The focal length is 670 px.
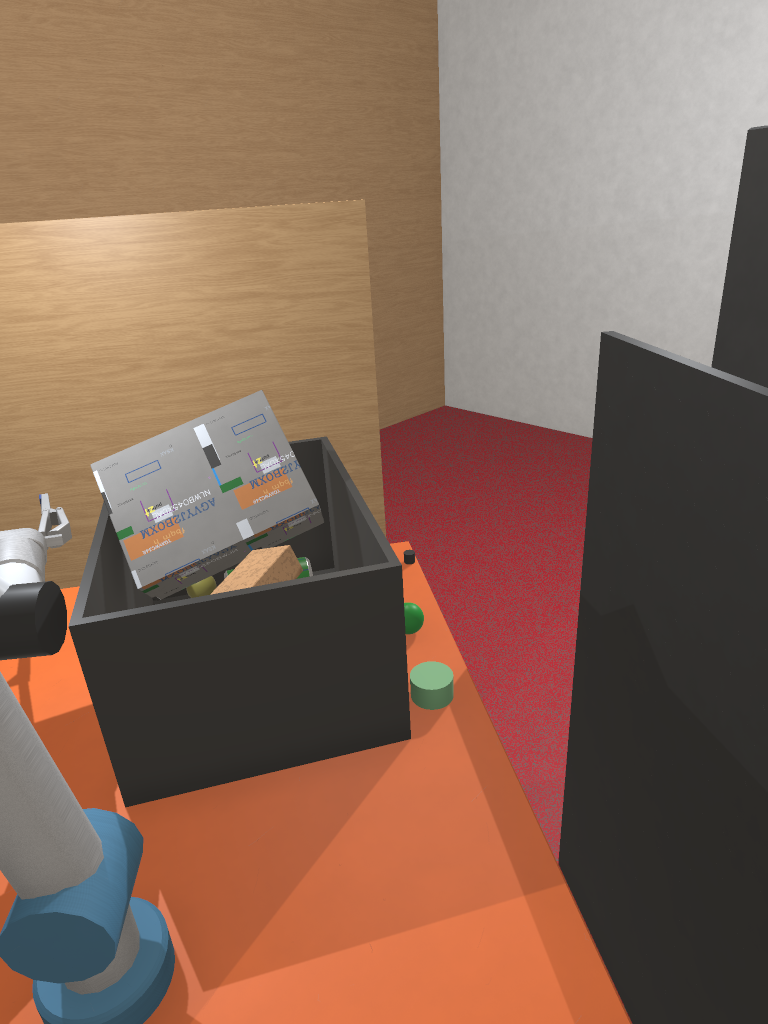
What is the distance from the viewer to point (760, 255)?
4.137 feet

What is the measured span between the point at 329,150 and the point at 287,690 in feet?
12.225

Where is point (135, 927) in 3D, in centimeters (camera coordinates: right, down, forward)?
(-18.9, 31.6, 51.4)

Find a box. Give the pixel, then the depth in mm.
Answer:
[205, 496], 792 mm

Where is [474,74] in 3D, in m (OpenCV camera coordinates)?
(0.527, -2.545, 3.925)

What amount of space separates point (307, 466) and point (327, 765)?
442mm

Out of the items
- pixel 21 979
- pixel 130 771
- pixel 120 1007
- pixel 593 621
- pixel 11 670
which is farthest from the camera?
pixel 593 621

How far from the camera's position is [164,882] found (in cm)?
60.0

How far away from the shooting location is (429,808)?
655 millimetres

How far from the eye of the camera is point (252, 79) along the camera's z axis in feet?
10.782

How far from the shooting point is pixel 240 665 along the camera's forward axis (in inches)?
25.33

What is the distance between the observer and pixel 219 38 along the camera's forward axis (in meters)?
3.123

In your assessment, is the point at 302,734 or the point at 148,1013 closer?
the point at 148,1013

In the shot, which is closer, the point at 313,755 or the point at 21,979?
the point at 21,979

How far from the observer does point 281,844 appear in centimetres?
62.9

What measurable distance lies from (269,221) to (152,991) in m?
1.111

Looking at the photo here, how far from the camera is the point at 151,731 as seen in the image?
0.648 metres

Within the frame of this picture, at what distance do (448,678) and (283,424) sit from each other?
732 mm
